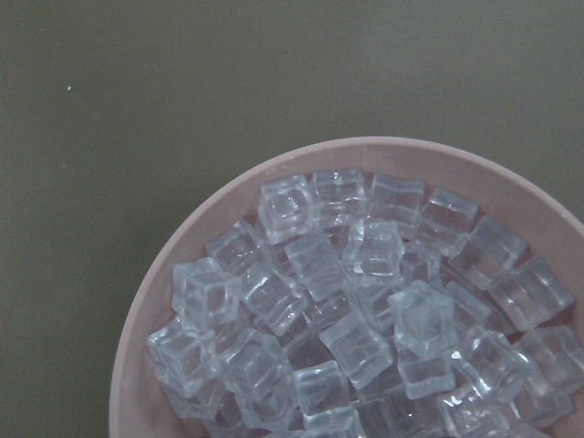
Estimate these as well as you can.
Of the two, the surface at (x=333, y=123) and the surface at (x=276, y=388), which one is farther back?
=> The surface at (x=333, y=123)
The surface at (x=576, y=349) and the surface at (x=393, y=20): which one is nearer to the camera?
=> The surface at (x=576, y=349)
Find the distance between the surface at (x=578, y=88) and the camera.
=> Around 11.2 inches
